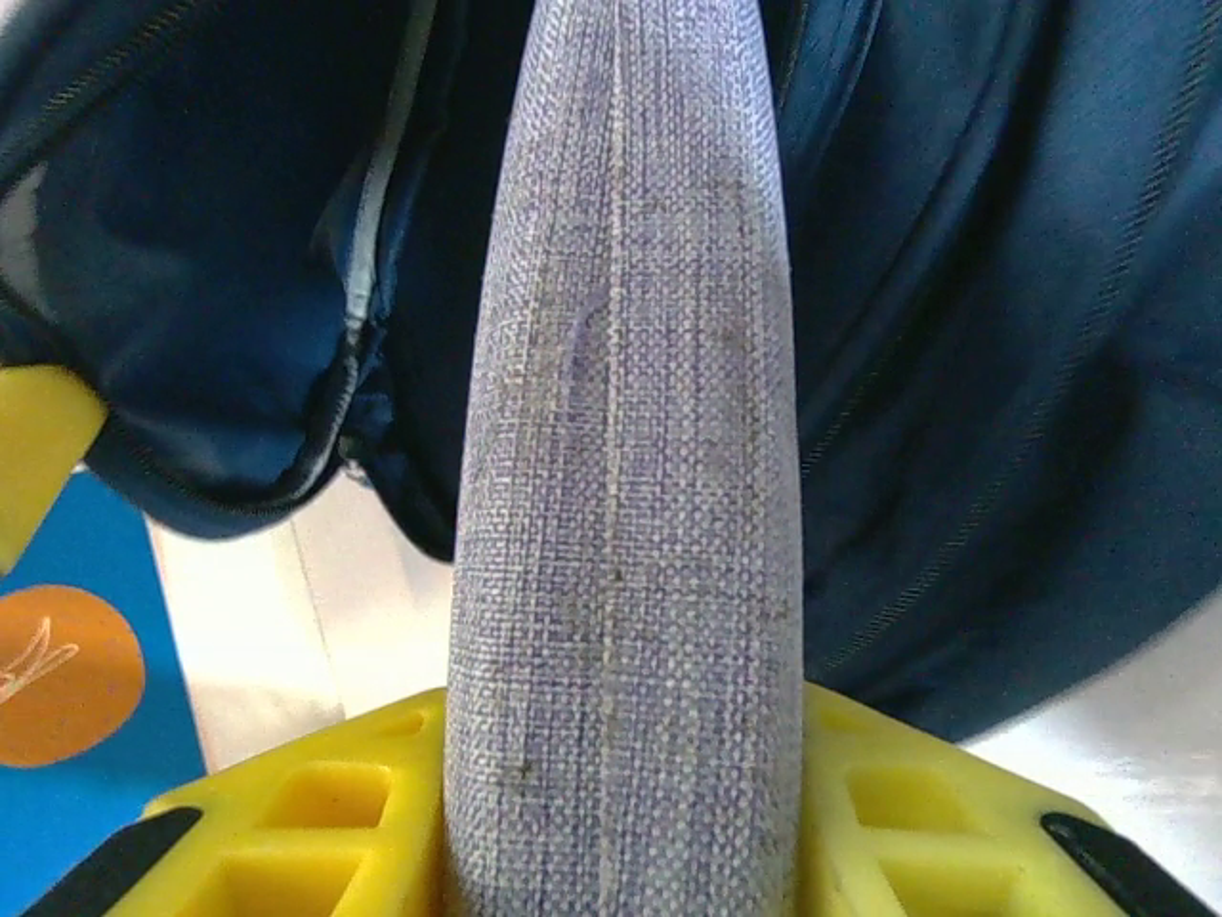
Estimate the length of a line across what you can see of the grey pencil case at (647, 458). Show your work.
True size ~ 3.1 cm
Edge pixels: (463, 458), (797, 458)
Size in pixels = 797 - 463 = 334 px
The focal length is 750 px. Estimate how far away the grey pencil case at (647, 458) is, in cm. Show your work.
Distance from the camera = focal length * true size / size in pixels = 750 * 3.1 / 334 = 7.0 cm
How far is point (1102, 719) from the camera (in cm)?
20.3
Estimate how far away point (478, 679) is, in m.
0.064
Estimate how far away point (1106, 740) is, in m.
0.204
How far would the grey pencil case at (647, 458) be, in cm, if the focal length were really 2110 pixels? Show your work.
Distance from the camera = focal length * true size / size in pixels = 2110 * 3.1 / 334 = 19.6 cm
